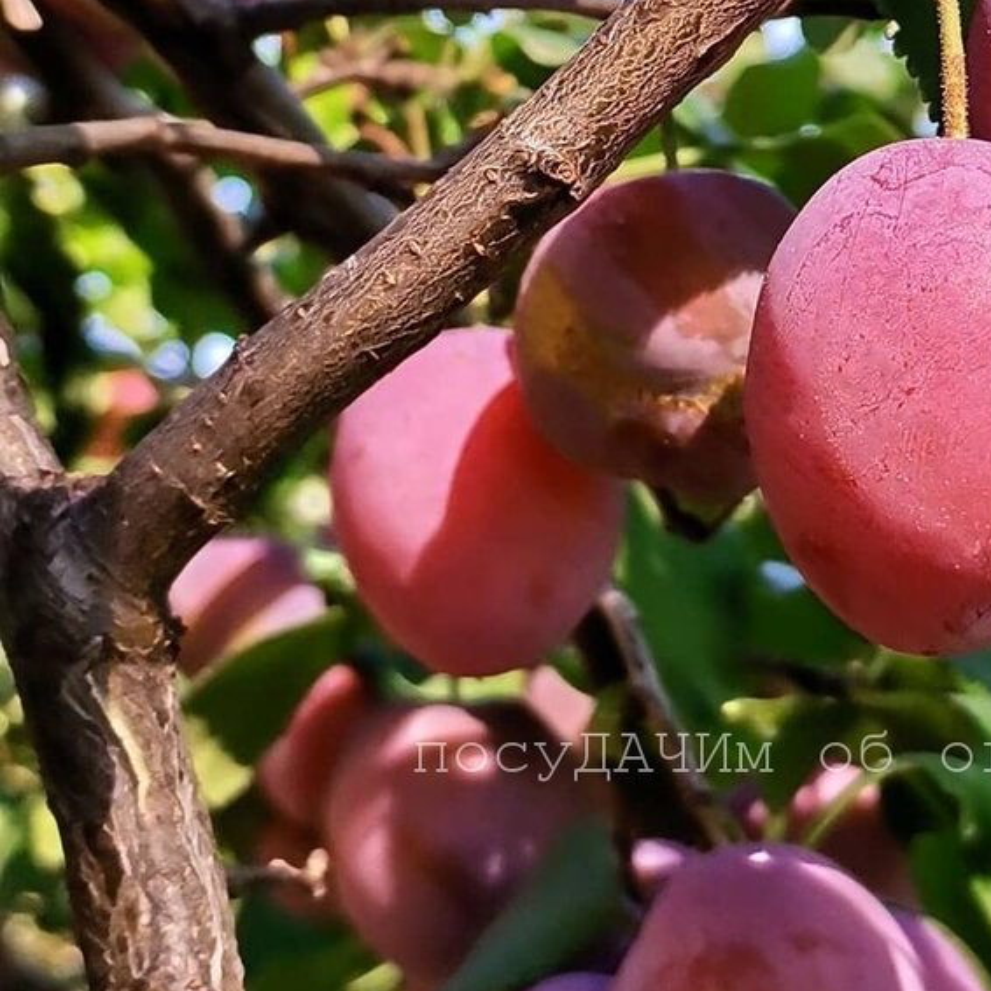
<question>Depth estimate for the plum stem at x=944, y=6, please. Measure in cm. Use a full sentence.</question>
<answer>From where the picture was taken, the plum stem at x=944, y=6 is about 25.7 centimeters away.</answer>
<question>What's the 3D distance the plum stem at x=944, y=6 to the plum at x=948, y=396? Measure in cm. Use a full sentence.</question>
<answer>Taking depth into account, the plum stem at x=944, y=6 and the plum at x=948, y=396 are 3.3 centimeters apart.</answer>
